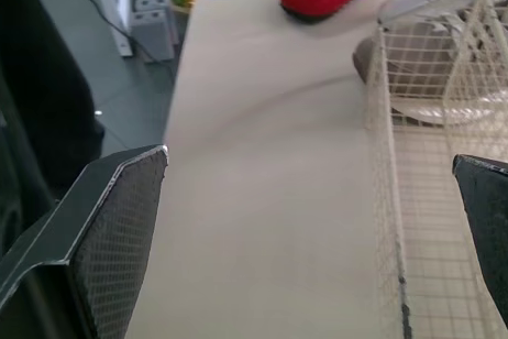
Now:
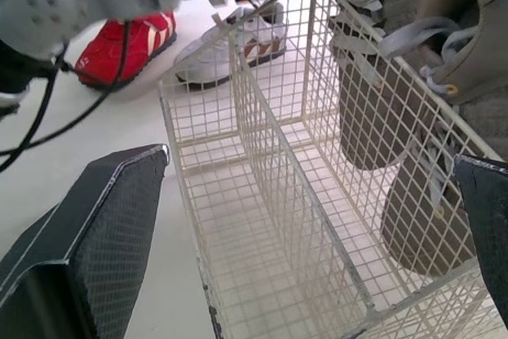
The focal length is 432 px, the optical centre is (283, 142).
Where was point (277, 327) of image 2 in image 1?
[429, 331]
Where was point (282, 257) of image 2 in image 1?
[450, 256]
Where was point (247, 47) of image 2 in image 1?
[466, 9]
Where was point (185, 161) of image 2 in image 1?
[367, 117]
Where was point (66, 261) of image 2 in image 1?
on the gripper
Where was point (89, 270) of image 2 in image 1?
on the gripper
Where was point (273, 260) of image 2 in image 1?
[440, 256]
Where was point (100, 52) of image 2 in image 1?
out of view
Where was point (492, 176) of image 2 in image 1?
on the gripper
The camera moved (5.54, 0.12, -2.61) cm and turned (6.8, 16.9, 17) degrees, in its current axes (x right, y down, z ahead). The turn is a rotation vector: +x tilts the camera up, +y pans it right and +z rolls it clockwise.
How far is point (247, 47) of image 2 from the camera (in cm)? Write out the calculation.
In image 1: (466, 9)
Lens distortion: small
Corrected for the turn = (466, 9) rotated by (-6.8, -16.9, -17) degrees = (293, 44)
Parallax in x = 293 - 247 = 46 px
Pixels from centre = 293 - 283 = 10 px
Depth = (focal length · move right - pixels from centre · move ahead) / parallax = (432 · 5.54 - 10 · (-2.61)) / 46 = (2393.28 - (-26.1)) / 46 = 2419.38 / 46 = 52.6 cm
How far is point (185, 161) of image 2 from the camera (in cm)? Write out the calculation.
In image 1: (367, 117)
Lens distortion: small
Corrected for the turn = (367, 117) rotated by (-6.8, -16.9, -17) degrees = (237, 164)
Parallax in x = 237 - 185 = 52 px
Pixels from centre = 237 - 283 = -46 px
Depth = (focal length · move right - pixels from centre · move ahead) / parallax = (432 · 5.54 - (-46) · (-2.61)) / 52 = (2393.28 - 120.06) / 52 = 2273.22 / 52 = 43.7 cm
